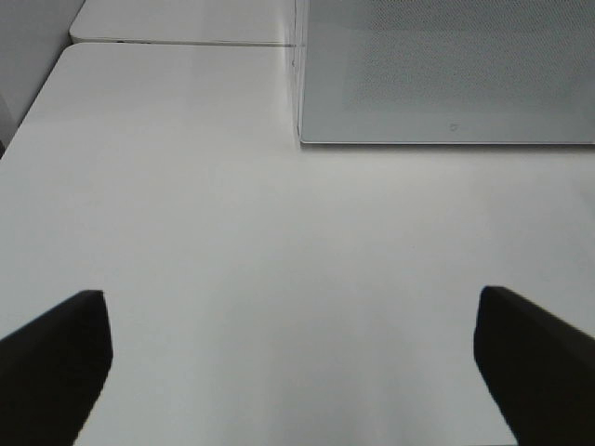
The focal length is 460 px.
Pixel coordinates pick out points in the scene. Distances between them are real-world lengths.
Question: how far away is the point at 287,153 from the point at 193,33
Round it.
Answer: about 30cm

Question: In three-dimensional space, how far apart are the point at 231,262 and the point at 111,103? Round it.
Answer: about 30cm

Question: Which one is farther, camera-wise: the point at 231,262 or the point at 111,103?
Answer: the point at 111,103

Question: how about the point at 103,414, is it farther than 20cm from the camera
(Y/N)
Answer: Y

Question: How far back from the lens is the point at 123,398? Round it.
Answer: about 34cm

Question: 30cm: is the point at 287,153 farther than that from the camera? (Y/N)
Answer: Y

